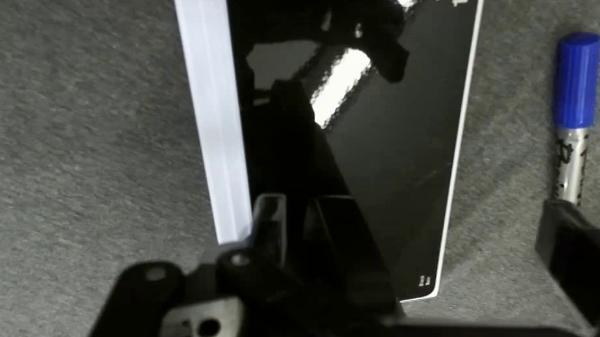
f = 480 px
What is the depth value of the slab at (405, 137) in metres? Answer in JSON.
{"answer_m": 0.223}
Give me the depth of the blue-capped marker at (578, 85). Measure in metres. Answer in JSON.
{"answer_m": 0.225}
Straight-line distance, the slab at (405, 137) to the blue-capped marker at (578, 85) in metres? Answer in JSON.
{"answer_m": 0.089}
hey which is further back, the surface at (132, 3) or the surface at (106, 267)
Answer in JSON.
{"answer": "surface at (106, 267)"}
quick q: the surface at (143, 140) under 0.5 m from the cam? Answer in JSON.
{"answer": true}
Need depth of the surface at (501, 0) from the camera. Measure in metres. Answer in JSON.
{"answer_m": 0.212}
